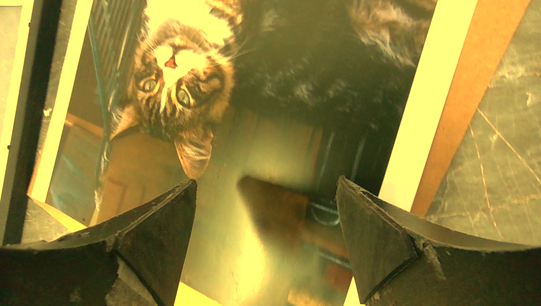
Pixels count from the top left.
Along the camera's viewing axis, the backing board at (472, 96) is 13.3 cm out.
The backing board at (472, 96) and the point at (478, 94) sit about 0.3 cm from each other.
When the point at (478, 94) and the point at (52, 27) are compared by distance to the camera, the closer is the point at (478, 94).
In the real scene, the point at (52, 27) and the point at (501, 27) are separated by 34.2 cm, point to point.
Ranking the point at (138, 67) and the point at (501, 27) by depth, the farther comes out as the point at (138, 67).
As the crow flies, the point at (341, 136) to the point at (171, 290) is 11.2 cm.
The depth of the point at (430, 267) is 6.2 cm.
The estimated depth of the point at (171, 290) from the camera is 10.9 cm.
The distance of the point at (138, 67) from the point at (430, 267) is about 22.7 cm.
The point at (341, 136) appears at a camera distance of 15.5 cm.
